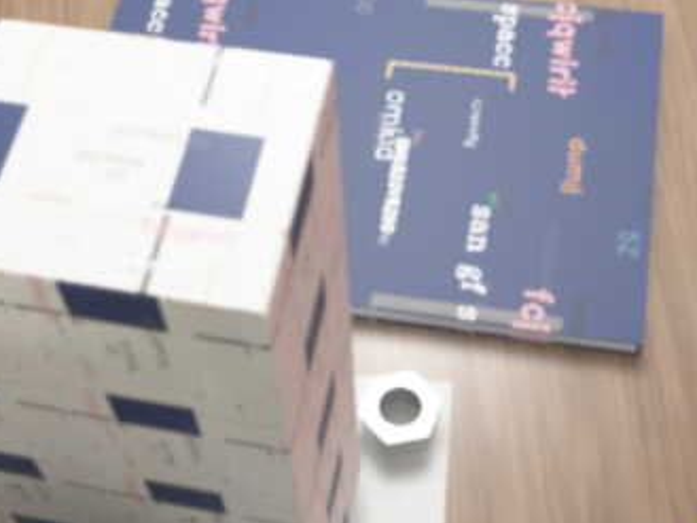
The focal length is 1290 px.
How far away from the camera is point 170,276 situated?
24.8 centimetres

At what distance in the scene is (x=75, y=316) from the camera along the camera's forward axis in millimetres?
260

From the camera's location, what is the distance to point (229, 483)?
1.067 ft

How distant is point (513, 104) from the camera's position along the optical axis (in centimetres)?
53.9
